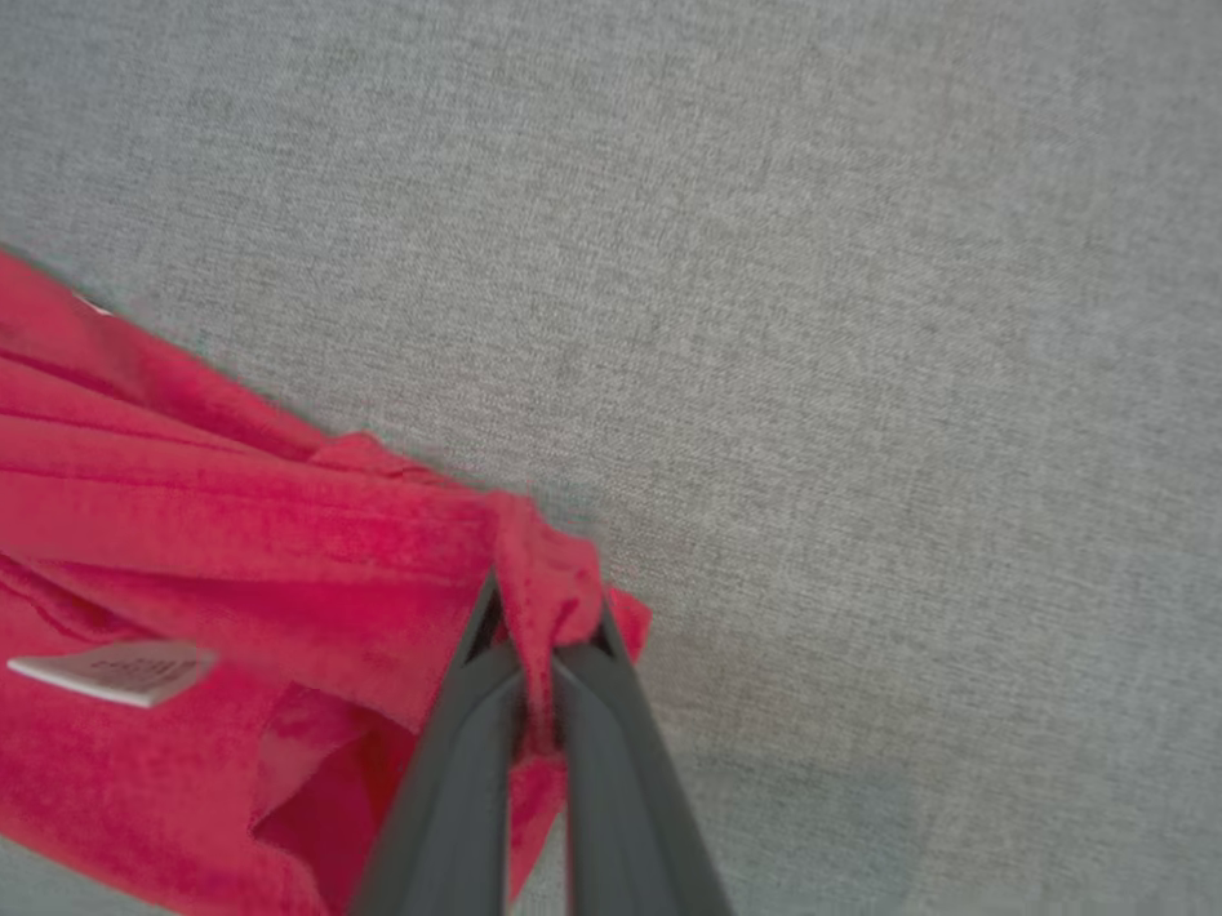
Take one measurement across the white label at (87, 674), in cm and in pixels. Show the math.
Real span ≈ 4.3 cm
Edge pixels: (20, 674), (208, 674)
Span in pixels = 208 − 20 = 188 px
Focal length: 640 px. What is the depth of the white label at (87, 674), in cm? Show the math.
Depth = focal length × real span ÷ span in pixels = 640 × 4.3 ÷ 188 = 14.6 cm
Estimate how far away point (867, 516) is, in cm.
13.6
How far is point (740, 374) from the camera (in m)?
0.137
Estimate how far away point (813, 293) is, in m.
0.137
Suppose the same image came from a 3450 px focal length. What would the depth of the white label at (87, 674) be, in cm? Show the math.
Depth = focal length × real span ÷ span in pixels = 3450 × 4.3 ÷ 188 = 78.9 cm
